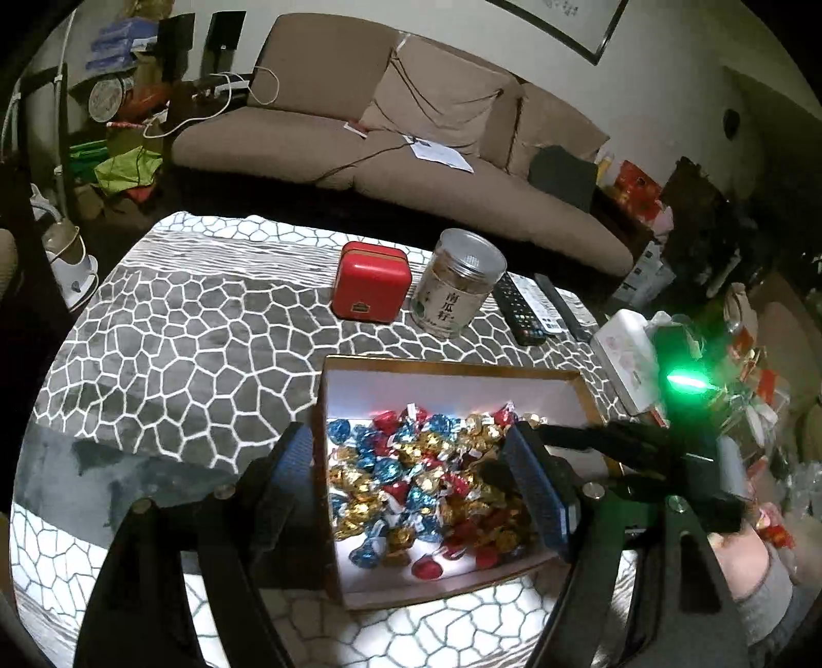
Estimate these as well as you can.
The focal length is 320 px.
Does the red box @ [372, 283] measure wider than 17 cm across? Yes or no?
no
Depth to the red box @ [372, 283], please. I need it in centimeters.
31.0
